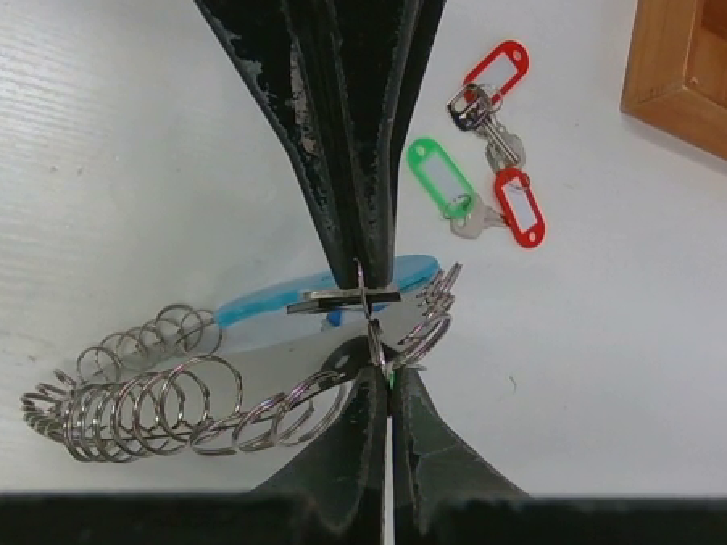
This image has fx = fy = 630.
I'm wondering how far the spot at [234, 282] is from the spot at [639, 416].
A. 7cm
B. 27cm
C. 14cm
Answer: B. 27cm
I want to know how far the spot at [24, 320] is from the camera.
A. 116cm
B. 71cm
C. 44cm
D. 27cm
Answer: D. 27cm
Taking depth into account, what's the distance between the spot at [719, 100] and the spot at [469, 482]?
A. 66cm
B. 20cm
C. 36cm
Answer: C. 36cm
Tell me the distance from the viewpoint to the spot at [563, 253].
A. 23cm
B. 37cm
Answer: B. 37cm
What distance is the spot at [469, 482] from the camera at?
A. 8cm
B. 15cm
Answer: A. 8cm
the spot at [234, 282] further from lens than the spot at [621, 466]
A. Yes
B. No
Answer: B. No
